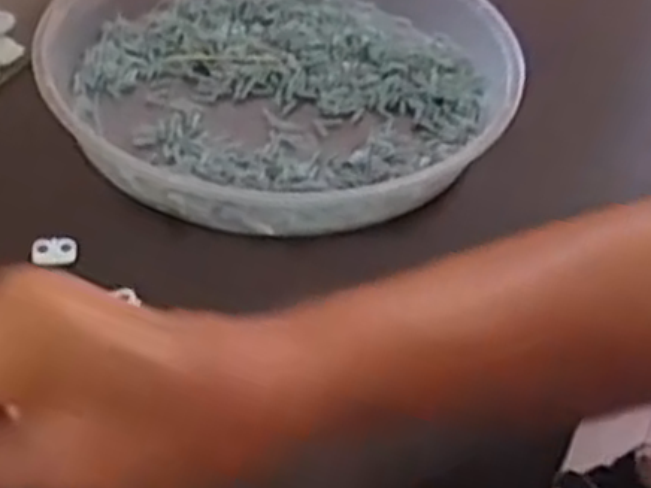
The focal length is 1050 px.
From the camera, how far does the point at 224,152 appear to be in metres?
0.502

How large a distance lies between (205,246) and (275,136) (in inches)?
3.21

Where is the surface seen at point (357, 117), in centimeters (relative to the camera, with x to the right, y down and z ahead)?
(1.6, -6.4, 53.8)

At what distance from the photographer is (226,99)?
0.542 metres

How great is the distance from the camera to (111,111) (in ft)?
1.731

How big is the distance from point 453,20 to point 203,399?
0.366 m

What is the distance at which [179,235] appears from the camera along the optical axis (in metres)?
0.468

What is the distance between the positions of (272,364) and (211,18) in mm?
348

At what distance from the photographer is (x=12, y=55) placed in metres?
0.559

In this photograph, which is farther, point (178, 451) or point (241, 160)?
point (241, 160)

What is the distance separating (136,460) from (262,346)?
0.161 feet

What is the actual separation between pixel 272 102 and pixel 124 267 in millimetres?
135

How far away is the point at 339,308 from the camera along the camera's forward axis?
12.26 inches

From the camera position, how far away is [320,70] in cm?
55.7

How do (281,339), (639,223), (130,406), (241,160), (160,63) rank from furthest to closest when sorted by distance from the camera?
(160,63) > (241,160) > (639,223) > (281,339) > (130,406)

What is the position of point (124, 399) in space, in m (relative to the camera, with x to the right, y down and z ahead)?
(-0.050, 0.038, 0.258)

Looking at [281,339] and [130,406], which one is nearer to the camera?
[130,406]

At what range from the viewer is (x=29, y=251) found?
0.451 meters

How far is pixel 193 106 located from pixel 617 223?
24.3 centimetres

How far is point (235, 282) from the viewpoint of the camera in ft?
1.509

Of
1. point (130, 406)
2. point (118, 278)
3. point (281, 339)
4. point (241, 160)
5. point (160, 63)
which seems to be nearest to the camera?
point (130, 406)

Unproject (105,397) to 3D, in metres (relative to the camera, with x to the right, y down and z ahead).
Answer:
(-0.054, 0.038, 0.257)

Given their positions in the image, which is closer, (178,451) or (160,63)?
(178,451)
